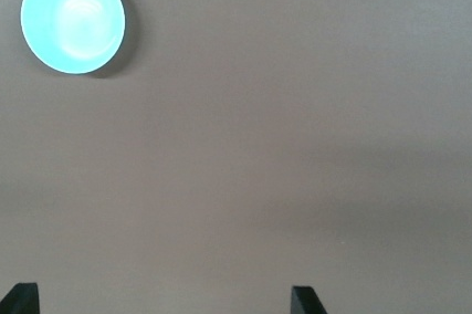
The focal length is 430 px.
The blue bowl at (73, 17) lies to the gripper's left.
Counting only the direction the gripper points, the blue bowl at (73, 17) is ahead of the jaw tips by 14.7 inches.
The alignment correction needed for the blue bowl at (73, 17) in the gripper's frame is 5.3 inches left and 6.5 inches up.
